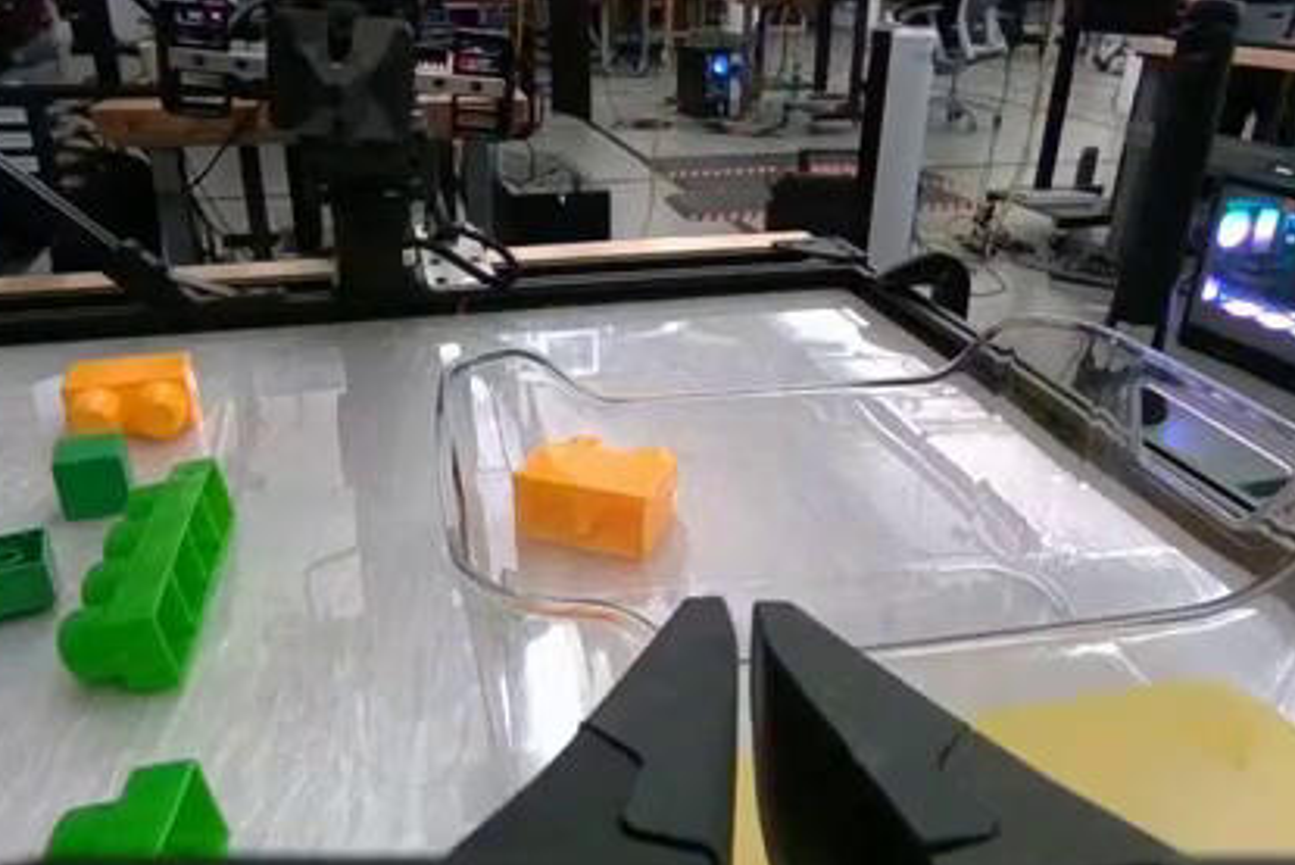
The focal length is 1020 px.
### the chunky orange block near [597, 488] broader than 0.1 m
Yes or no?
No

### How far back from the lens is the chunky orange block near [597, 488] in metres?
0.437

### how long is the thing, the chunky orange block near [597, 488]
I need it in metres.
0.069

